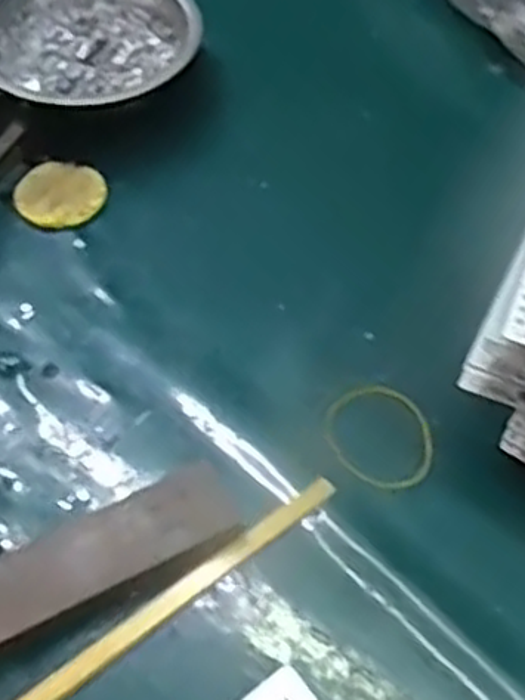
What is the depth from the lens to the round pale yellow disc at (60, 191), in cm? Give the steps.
Edge pixels: (12, 195), (108, 195)
Real span parallel to the image plane ≈ 5.2 cm
Span in pixels = 108 − 12 = 96 px
Focal length ≈ 980 px
Distance from the camera = focal length × real span / span in pixels = 980 × 5.2 / 96 = 53.1 cm
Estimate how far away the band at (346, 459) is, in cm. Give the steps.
Edge pixels: (326, 437), (432, 437)
Real span parallel to the image plane ≈ 4.9 cm
Span in pixels = 432 − 326 = 106 px
Distance from the camera = focal length × real span / span in pixels = 980 × 4.9 / 106 = 45.3 cm
